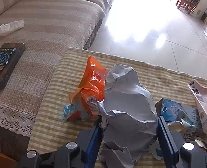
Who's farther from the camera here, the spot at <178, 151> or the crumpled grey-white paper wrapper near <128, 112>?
crumpled grey-white paper wrapper near <128, 112>
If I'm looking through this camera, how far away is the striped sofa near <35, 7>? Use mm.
621
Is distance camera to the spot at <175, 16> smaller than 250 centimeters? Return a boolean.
true
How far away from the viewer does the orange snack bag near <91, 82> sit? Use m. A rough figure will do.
0.22
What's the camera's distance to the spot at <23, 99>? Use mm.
308
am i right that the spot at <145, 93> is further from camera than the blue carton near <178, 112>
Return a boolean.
false
